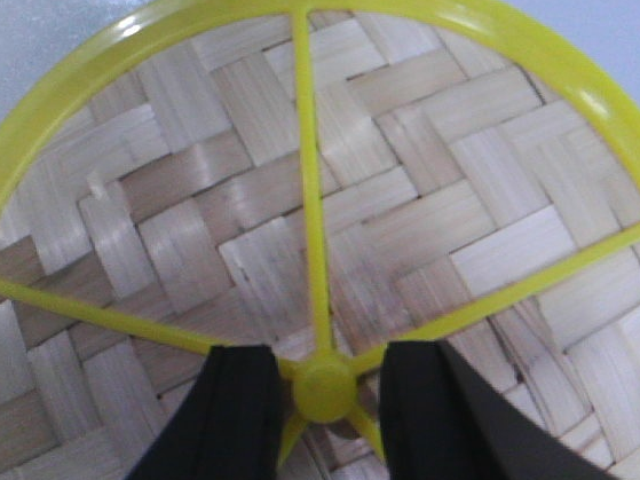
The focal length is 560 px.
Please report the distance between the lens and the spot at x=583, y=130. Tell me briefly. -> I'd say 6.0 inches.
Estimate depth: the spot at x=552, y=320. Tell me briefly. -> 5.5 inches from the camera.
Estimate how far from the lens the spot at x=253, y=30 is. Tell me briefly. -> It's roughly 6.0 inches from the lens.
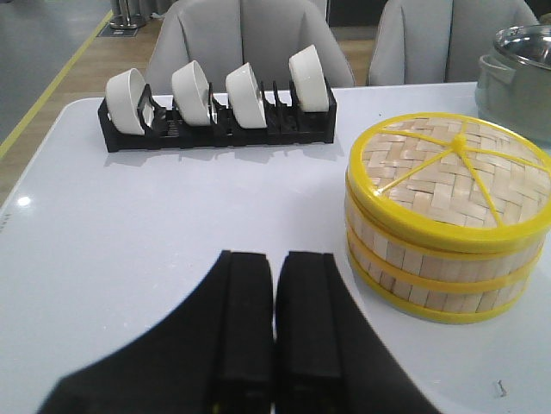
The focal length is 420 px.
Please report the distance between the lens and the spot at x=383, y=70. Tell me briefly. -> I'd say 39.8 inches.
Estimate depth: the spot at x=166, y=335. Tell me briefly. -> 3.1 inches from the camera.
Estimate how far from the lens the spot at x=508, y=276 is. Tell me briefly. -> It's roughly 17.0 inches from the lens.
